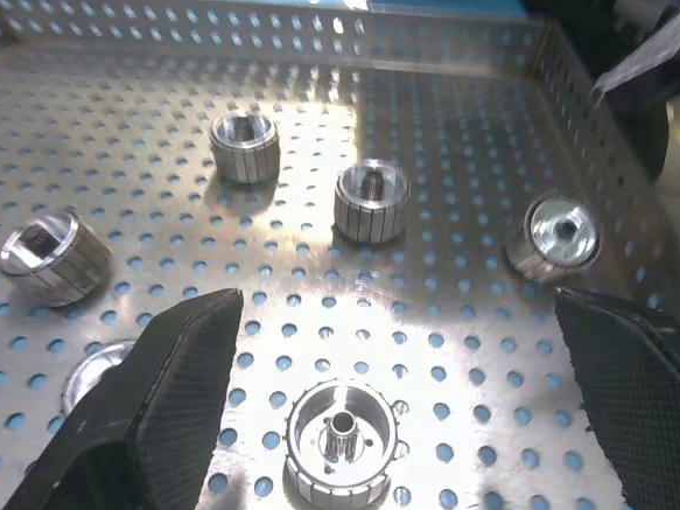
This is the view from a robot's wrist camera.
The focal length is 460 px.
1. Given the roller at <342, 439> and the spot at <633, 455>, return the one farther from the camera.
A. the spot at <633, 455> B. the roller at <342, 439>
B.
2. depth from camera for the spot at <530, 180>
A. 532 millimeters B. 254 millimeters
B.
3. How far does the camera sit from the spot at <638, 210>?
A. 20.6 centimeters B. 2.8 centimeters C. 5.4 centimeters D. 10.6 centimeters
A.
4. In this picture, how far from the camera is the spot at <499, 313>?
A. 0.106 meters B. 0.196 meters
B.
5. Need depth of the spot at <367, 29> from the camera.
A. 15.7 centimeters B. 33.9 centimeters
B.
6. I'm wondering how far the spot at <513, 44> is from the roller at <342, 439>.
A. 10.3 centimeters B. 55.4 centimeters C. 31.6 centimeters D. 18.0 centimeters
C.
